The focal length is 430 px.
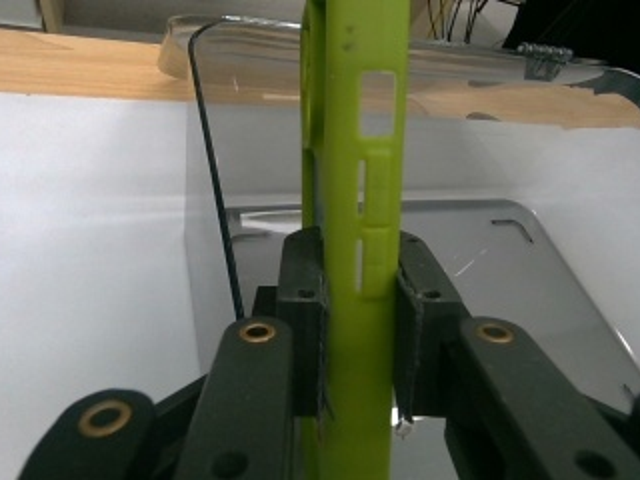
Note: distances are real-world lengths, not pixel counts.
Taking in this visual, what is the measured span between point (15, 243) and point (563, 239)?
0.30 meters

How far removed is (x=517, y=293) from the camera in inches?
9.59

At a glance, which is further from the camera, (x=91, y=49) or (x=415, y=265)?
(x=91, y=49)

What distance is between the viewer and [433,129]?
223 mm

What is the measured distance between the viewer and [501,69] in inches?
7.90

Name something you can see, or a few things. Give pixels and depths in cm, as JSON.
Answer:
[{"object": "lime-green phone case", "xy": [357, 201], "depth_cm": 8.8}]

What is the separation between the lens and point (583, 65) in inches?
8.47

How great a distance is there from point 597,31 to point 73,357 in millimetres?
1486

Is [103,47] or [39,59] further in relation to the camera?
[103,47]

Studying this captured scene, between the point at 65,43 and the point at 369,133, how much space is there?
0.31 m

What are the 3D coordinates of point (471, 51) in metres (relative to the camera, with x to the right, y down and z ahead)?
(0.065, -0.082, 0.188)

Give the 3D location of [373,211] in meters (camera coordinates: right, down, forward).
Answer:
(0.011, -0.006, 0.089)

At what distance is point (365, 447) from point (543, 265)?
8.30 inches

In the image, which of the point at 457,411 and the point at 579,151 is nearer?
the point at 457,411

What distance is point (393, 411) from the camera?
0.312 ft

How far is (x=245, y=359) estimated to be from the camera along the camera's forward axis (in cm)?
6.6

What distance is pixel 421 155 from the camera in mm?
241

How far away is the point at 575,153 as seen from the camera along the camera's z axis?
0.839 ft
